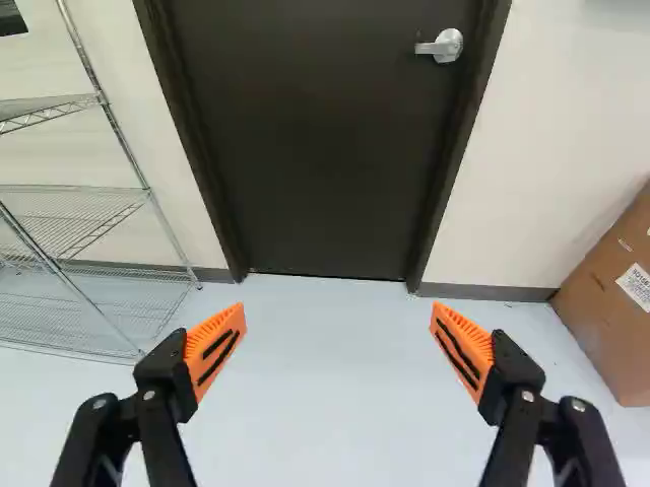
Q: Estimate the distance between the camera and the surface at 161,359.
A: 4.5 in
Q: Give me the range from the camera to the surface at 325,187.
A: 39.9 in
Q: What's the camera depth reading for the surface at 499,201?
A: 35.9 in
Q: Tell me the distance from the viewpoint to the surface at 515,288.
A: 46.3 in
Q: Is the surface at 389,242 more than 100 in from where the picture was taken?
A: no
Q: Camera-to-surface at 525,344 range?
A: 41.3 in
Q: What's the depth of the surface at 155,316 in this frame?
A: 44.6 in
